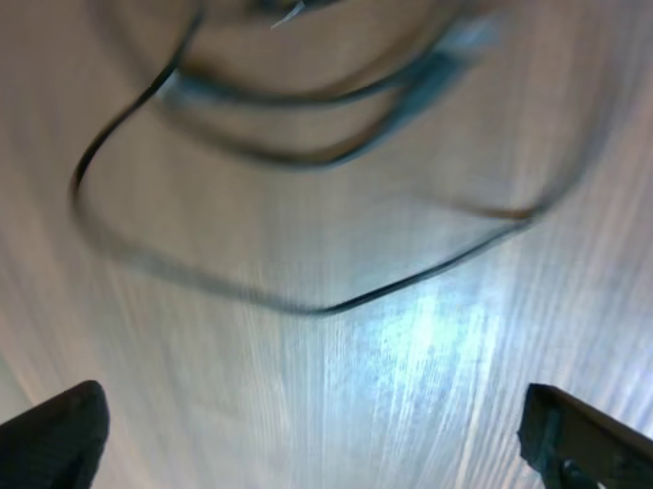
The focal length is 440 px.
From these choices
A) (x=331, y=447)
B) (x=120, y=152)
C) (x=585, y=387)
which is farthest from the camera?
(x=331, y=447)

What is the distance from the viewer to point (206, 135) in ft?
0.72

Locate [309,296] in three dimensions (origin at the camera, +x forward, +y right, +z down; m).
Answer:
(0.248, -0.010, 0.029)

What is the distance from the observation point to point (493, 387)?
0.23 meters

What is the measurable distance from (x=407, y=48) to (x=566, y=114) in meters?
0.06

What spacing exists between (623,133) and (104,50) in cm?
23.2

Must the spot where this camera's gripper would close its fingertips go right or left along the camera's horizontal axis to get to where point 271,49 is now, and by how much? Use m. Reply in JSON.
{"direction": "left", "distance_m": 0.022}

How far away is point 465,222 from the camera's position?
0.19 metres

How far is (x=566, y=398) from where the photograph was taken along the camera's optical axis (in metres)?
0.09

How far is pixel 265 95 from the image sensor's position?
0.20 m

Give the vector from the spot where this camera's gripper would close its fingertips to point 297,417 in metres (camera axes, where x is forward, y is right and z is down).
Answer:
(0.220, -0.020, 0.089)

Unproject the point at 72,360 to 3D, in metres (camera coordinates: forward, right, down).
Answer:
(0.420, -0.245, 0.112)

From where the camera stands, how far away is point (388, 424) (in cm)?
27.9

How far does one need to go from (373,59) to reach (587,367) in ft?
0.54

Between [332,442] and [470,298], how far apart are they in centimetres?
16.9

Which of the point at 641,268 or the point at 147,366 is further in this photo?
the point at 147,366

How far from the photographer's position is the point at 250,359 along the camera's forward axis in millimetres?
302

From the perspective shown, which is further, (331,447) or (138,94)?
(331,447)

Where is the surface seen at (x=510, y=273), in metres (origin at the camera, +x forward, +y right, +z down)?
(0.193, 0.080, 0.013)

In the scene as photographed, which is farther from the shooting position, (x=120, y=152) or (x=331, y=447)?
(x=331, y=447)

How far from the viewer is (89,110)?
0.24m

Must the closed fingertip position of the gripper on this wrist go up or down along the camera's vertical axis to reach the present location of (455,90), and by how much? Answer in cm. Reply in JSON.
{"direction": "up", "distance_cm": 9.2}

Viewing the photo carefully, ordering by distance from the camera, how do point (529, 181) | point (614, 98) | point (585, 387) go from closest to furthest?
1. point (614, 98)
2. point (529, 181)
3. point (585, 387)

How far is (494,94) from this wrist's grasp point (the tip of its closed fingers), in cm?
12.6

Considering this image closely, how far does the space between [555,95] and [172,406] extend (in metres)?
0.37

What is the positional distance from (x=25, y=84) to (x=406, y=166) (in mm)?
228

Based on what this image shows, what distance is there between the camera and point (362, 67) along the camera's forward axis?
17.3cm
